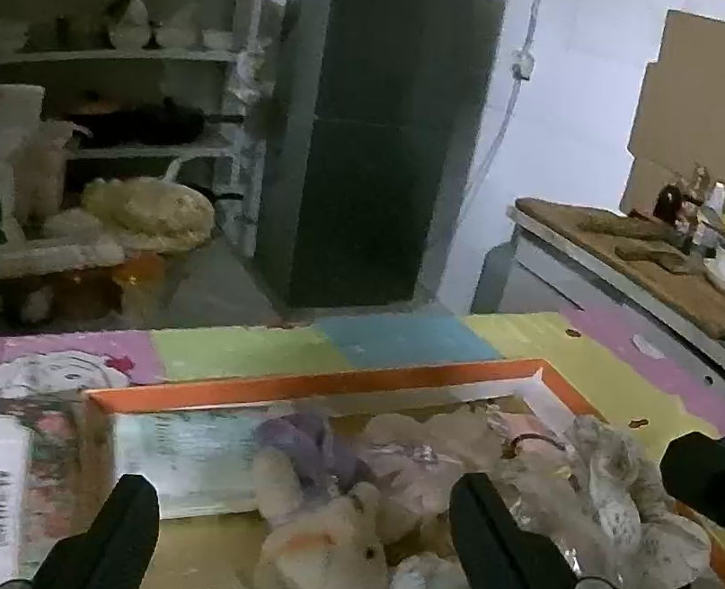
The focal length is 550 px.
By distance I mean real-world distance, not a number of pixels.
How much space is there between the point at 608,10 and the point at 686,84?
0.399m

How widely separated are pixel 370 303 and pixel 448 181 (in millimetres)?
614

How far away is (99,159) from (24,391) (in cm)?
163.2

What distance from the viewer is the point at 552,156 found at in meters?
1.819

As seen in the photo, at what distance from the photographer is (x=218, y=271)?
1.132m

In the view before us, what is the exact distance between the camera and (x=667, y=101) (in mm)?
1362

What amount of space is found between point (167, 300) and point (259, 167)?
1.232 meters

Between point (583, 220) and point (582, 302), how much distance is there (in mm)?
191

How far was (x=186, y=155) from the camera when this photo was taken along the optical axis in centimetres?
180.3

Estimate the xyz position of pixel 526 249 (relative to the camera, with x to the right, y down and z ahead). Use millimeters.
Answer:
(383, -108, 1249)

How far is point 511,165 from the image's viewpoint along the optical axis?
2.001 meters

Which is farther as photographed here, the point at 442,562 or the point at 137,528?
the point at 442,562

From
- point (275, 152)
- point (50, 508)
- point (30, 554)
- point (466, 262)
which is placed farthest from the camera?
point (466, 262)

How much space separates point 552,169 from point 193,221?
1.266 meters

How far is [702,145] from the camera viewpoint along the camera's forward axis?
1273 millimetres

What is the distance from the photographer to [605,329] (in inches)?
20.84

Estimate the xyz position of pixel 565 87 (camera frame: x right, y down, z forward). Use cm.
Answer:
(70.8, -71.6, 172.0)

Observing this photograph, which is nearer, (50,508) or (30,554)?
(30,554)

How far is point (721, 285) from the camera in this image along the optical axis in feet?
3.213

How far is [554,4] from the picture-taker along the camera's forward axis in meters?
1.692

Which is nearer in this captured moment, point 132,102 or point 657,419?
point 657,419

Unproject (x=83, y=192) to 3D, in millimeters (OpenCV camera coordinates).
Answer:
(-767, -296, 1375)

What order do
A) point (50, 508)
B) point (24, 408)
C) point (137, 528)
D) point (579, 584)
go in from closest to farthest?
point (579, 584) → point (137, 528) → point (50, 508) → point (24, 408)
